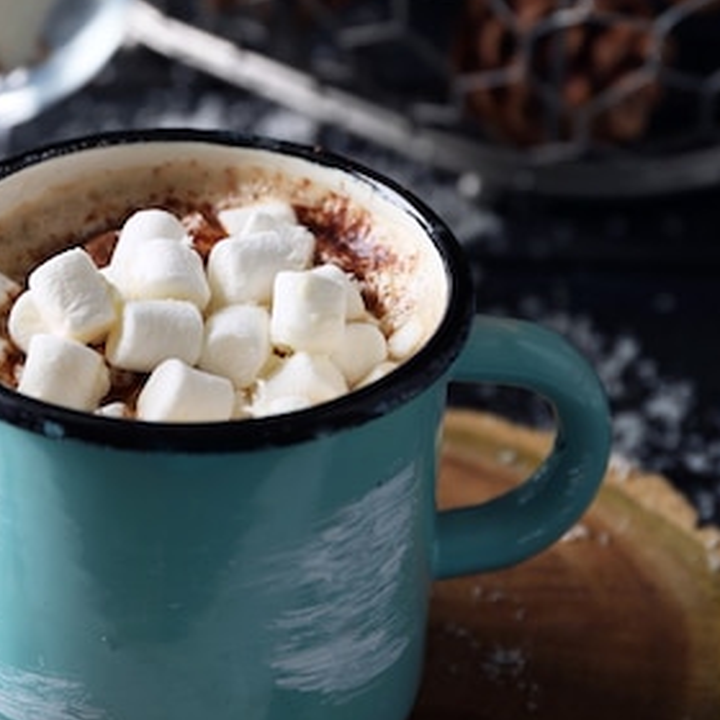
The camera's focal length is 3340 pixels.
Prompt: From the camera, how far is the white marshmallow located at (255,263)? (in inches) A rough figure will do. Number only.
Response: 20

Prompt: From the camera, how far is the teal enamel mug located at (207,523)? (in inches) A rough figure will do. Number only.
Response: 19

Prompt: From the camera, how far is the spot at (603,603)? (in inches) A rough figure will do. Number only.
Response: 22

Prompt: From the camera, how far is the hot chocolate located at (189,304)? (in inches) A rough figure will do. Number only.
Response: 19

